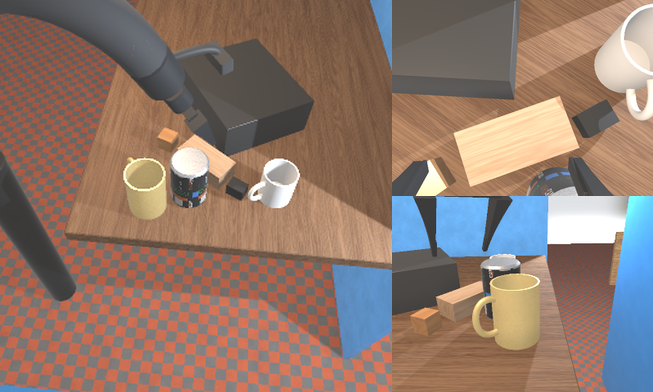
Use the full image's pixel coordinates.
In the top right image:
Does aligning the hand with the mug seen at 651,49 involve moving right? Yes.
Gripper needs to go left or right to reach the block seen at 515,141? Right.
